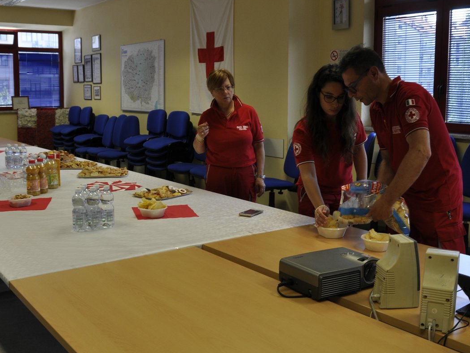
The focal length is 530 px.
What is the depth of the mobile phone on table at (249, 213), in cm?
297.5
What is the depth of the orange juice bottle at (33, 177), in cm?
338.1
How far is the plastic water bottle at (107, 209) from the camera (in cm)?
265.0
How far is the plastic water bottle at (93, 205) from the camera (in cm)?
259.4
